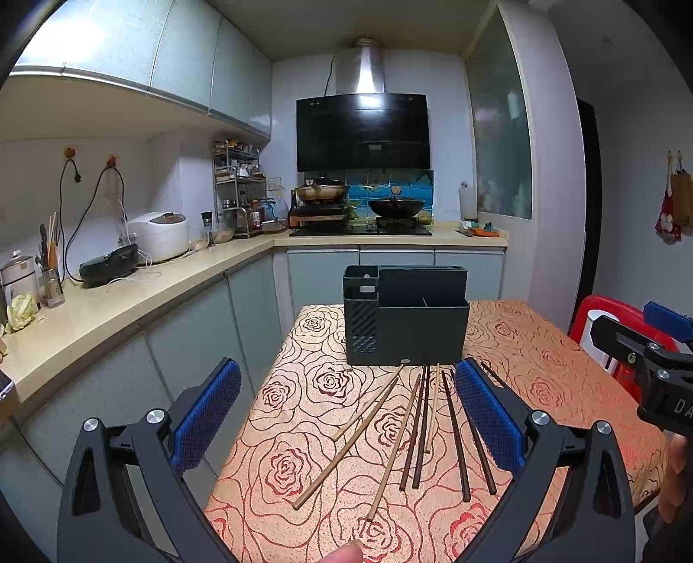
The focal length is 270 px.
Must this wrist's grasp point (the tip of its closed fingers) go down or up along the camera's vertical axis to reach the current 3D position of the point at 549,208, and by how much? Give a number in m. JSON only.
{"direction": "up", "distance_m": 0.361}

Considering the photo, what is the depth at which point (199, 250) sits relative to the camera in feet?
3.71

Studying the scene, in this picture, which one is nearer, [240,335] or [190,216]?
[240,335]

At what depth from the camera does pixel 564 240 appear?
2.815 feet

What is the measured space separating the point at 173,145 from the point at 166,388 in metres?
1.14

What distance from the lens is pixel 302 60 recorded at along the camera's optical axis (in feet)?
4.64

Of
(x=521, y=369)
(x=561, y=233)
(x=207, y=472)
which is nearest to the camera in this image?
(x=521, y=369)

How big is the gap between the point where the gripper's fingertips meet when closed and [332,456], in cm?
22.5

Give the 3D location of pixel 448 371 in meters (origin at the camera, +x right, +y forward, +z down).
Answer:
(0.178, 0.426, 0.147)

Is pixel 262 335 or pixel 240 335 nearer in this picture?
pixel 240 335

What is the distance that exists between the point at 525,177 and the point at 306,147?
1.30 m

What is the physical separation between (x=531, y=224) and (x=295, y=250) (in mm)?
1125

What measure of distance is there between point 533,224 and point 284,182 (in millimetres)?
1566

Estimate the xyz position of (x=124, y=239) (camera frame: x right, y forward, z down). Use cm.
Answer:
(-102.4, 90.8, -22.0)

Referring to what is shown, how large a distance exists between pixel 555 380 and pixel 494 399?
0.43 metres

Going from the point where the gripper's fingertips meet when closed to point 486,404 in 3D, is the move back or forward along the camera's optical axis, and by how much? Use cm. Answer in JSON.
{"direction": "back", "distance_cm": 4.8}

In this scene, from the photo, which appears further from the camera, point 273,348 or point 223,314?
point 273,348

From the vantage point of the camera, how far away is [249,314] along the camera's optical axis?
109.8 centimetres

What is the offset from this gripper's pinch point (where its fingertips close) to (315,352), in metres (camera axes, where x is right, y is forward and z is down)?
(-0.059, 0.383, 0.094)

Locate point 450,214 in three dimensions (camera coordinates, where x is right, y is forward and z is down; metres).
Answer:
(0.721, 1.689, -0.502)

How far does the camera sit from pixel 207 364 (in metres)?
0.77

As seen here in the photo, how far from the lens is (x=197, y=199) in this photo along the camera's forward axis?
1.22m

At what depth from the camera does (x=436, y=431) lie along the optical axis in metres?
0.30

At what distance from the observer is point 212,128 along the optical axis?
3.725 ft

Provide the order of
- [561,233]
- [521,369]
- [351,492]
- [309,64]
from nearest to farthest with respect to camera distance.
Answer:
[351,492], [521,369], [561,233], [309,64]

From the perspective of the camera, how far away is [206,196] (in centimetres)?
129.3

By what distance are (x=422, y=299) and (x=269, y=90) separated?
1907 mm
